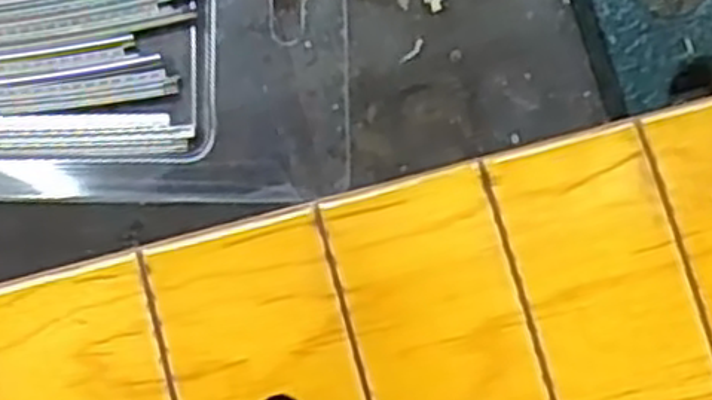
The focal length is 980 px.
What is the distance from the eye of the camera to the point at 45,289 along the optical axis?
0.12m

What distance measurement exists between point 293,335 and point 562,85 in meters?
0.10

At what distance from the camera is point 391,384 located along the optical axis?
122 millimetres

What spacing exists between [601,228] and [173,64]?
0.09 meters

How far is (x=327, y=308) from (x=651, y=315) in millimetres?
40

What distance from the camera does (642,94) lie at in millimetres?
196

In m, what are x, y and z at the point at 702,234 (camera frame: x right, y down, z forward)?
(0.041, 0.004, 0.131)

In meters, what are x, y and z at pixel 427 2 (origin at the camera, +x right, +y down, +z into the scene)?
(0.014, -0.040, 0.201)

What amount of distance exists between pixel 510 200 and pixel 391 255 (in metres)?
0.02

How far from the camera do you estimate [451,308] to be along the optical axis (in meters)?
0.12

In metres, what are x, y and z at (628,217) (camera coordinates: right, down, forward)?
(0.033, 0.002, 0.130)

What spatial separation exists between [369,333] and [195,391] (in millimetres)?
22

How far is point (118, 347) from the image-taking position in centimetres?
11.7

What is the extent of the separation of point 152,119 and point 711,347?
10.5 cm

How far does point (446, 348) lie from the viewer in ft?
0.41

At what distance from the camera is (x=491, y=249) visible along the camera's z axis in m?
0.13

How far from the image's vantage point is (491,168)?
0.419ft

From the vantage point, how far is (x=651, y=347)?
0.13 meters
